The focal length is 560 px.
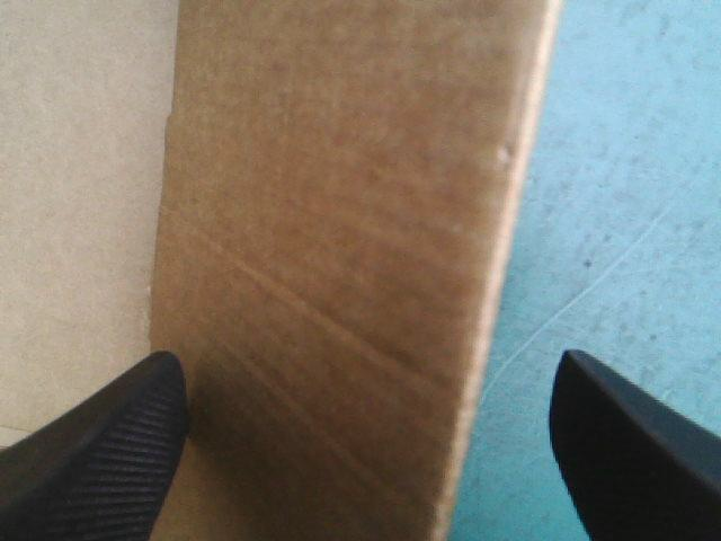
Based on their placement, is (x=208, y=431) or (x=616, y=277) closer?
(x=208, y=431)

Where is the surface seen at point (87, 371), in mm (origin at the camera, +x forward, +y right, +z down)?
(180, -87, 41)

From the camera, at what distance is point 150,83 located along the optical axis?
16.5 centimetres

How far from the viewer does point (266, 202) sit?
0.104 meters

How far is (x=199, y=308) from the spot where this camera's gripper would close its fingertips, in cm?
4.4

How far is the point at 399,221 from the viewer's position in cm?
7.3

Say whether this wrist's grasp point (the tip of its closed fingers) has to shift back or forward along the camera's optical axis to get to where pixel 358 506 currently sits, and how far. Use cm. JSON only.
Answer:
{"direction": "back", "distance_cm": 4.2}

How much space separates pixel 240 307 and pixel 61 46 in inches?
4.23

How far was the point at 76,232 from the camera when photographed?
173mm

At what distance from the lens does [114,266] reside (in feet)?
0.571

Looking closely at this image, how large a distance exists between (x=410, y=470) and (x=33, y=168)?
15.3 cm

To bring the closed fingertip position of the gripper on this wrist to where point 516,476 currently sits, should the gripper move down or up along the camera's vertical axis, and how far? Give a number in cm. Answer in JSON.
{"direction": "down", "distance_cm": 4.3}

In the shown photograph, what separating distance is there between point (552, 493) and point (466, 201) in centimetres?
15.5

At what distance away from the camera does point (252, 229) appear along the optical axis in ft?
0.356

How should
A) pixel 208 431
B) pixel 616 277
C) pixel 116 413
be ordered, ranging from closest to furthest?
pixel 116 413
pixel 208 431
pixel 616 277

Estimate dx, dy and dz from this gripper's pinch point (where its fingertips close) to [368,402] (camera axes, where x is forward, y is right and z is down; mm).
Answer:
(-44, 0, -10)

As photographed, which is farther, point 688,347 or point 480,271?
point 688,347

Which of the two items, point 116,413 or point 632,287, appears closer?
point 116,413

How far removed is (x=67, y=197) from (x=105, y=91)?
0.112ft

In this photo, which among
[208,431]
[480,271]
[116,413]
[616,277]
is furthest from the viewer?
[616,277]

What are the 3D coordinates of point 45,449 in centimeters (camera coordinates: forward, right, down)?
(8.1, -4.5, 3.0)

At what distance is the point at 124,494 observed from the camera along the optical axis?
0.310 feet

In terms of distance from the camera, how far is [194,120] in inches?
5.50

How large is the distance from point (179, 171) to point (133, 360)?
0.067 metres

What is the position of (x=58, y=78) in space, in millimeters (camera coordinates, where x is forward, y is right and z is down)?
(165, -89, -49)

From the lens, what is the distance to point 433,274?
0.068 m
